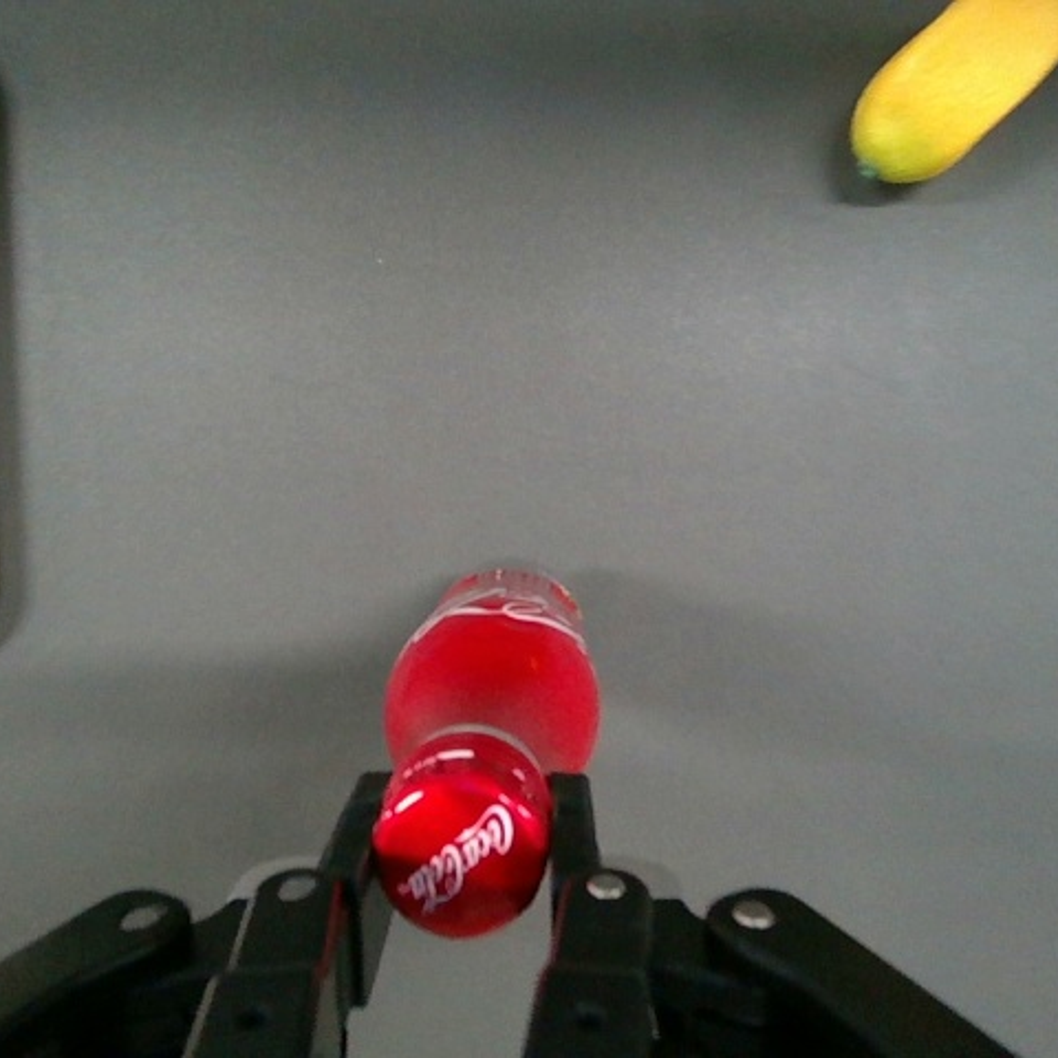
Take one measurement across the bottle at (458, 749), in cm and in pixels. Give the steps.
True size: about 4.4 cm
Endpoints: (388, 743), (588, 762)
Size in the image = sqrt((588 - 388)^2 + (762 - 743)^2) = 201 px
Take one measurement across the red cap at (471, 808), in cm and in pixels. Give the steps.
True size: about 3.0 cm
Endpoints: (436, 930), (493, 734)
Size in the image = sqrt((493 - 436)^2 + (930 - 734)^2) = 204 px
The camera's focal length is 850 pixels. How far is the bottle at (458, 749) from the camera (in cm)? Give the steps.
Depth = focal length * true size / size in the image = 850 * 4.4 / 201 = 18.6 cm
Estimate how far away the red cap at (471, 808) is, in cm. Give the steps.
Depth = focal length * true size / size in the image = 850 * 3.0 / 204 = 12.5 cm
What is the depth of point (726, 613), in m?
0.356
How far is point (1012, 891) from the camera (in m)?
0.361
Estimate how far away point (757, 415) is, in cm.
35.0
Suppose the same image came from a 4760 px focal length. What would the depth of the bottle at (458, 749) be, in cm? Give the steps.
Depth = focal length * true size / size in the image = 4760 * 4.4 / 201 = 104.2 cm
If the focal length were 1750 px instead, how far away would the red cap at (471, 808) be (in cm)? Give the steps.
Depth = focal length * true size / size in the image = 1750 * 3.0 / 204 = 25.7 cm
